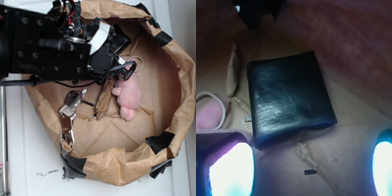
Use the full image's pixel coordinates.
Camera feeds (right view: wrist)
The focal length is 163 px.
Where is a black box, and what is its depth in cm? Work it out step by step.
Pixel: (289, 96)
Endpoints: (250, 107), (324, 83)
Size in the image = √((324 - 250)² + (107 - 83)²) = 78 px
True size ≈ 4.3 cm
Depth = focal length × true size / size in the image = 163 × 4.3 / 78 = 9.0 cm
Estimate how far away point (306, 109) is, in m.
0.09
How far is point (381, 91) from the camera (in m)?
0.11
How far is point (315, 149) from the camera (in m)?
0.10
